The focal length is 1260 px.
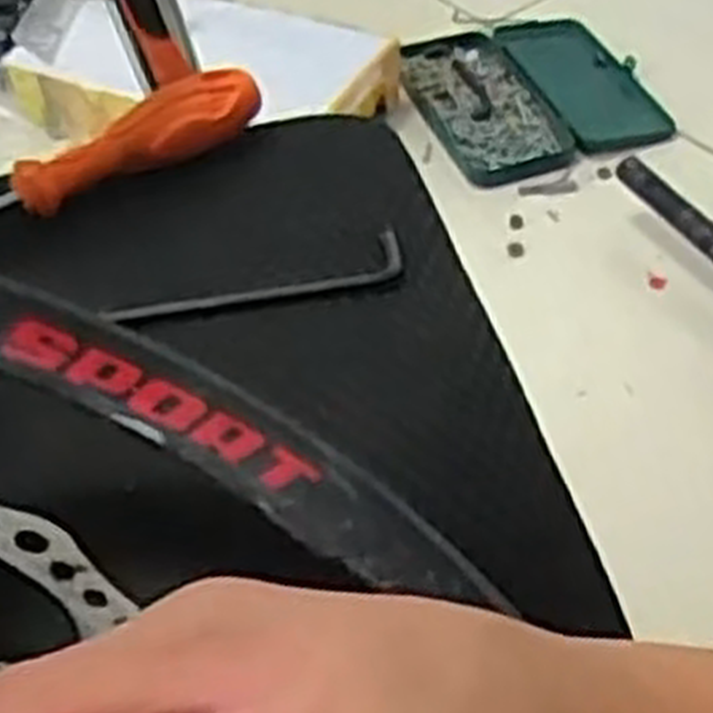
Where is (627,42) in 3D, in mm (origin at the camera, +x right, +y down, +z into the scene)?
(318, -371, 1437)

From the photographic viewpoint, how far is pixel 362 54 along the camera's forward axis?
4.594ft

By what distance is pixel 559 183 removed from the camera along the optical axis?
124.8cm

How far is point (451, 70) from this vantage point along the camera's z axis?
4.502ft

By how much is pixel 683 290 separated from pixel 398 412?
2.495ft

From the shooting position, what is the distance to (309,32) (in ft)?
4.49

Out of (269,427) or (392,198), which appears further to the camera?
(392,198)

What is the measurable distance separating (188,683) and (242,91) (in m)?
0.38

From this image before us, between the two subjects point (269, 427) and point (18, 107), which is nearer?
point (269, 427)

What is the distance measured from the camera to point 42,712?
0.19 m

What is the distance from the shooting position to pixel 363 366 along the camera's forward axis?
1.519ft

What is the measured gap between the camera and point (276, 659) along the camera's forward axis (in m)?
0.20

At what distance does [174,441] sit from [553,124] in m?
0.99

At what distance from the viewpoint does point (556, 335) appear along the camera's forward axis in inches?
44.35

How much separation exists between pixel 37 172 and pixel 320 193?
4.38 inches

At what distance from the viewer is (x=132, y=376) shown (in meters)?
0.40

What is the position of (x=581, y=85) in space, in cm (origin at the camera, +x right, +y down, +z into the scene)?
(24.9, -30.1, 136.4)

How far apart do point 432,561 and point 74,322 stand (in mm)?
130

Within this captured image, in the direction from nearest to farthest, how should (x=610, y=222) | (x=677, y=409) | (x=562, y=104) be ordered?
(x=677, y=409)
(x=610, y=222)
(x=562, y=104)

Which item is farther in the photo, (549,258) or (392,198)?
(549,258)

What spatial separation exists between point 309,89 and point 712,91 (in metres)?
0.46

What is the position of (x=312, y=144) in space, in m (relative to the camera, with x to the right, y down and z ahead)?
(-0.019, -0.095, 0.565)

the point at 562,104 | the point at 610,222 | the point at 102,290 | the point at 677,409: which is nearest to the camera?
the point at 102,290
